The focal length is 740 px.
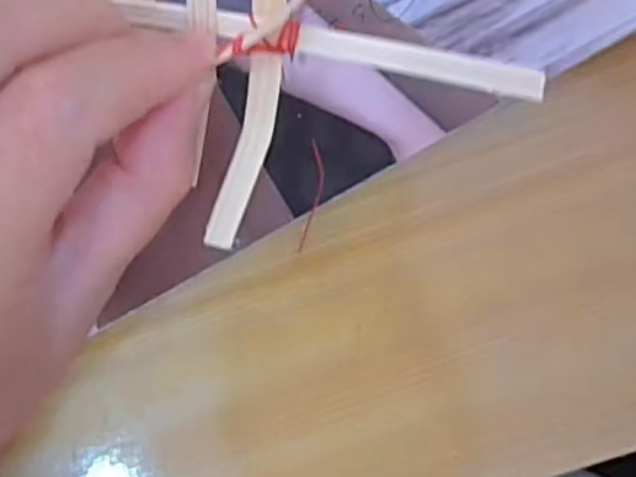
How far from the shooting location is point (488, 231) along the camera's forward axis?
24.8cm

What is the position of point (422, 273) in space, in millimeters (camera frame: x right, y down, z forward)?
(31, 10, 248)

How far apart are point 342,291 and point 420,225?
0.106ft

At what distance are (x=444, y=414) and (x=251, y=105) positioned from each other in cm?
13.2

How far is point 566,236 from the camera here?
249 mm

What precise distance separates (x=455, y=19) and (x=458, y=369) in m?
0.11

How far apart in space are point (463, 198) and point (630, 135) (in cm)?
5.2

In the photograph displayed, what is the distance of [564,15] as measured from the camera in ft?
0.77

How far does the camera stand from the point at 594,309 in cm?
25.0

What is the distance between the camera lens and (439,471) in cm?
25.3

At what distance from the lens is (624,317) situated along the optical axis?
25.0 cm

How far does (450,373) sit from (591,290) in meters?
0.05

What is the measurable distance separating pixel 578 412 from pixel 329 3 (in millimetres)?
148

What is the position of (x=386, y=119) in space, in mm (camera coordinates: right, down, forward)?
(20, -38, 237)

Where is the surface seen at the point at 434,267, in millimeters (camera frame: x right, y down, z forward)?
(35, 8, 248)

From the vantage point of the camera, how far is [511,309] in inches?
9.79

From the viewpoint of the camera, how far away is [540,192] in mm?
248

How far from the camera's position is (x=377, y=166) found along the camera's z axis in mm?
239
